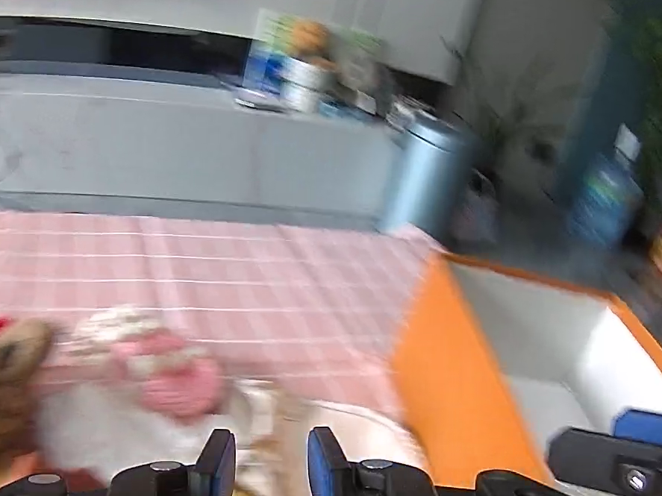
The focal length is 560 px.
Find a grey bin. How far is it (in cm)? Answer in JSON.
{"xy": [437, 159], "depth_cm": 156.2}
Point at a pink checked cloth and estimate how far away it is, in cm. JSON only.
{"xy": [304, 300], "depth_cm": 54.7}
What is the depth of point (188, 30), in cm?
158.8
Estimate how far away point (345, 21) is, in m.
1.687
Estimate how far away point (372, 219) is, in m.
1.854
